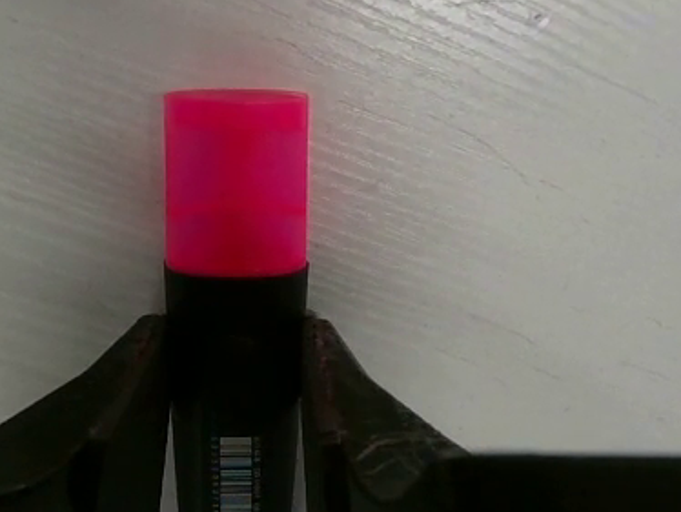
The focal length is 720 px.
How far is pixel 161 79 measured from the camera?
0.13 m

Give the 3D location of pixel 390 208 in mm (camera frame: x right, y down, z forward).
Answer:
(10, -9, 146)

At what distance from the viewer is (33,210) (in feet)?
0.45

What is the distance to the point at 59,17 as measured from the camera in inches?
4.99

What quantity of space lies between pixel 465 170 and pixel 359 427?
7.2 cm

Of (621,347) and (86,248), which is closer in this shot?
(86,248)

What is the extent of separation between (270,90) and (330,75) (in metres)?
0.01

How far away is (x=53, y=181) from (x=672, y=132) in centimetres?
12.3

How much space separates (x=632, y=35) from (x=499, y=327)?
0.06m

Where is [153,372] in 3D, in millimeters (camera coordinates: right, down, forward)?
(-29, 18, 107)

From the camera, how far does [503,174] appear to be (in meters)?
0.15

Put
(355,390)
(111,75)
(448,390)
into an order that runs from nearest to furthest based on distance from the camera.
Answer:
1. (355,390)
2. (111,75)
3. (448,390)

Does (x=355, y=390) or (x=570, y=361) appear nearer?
(x=355, y=390)

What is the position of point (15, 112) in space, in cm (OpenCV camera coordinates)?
(-6.2, -2.8, 13.1)

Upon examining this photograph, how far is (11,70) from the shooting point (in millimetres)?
128

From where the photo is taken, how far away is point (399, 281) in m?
0.15

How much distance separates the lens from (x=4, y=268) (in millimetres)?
139

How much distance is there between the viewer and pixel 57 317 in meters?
0.14

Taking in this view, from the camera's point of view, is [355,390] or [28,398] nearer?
[355,390]

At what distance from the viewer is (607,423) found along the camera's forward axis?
167mm

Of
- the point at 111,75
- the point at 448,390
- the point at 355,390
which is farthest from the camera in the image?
the point at 448,390

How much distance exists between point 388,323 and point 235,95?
5.8 cm

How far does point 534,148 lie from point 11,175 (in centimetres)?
10.3
